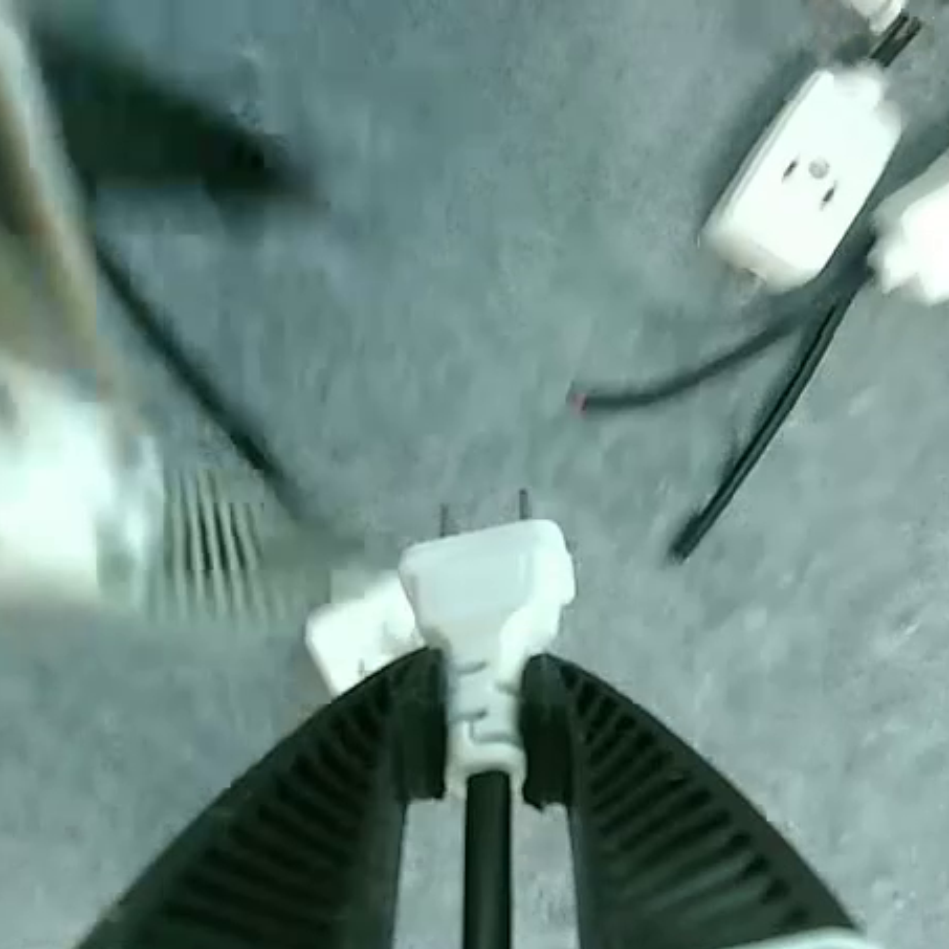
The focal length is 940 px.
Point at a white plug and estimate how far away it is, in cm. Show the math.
Position in the image: (799, 189)
Opposite edges: (749, 269), (879, 69)
Size in pixels = √((879 - 749)² + (269 - 69)²) = 239 px
Real size ≈ 6.1 cm
Depth = focal length × real size / size in pixels = 940 × 6.1 / 239 = 24.0 cm
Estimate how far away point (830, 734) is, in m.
0.260
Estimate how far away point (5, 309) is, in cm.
22.4
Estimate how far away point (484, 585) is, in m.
0.131
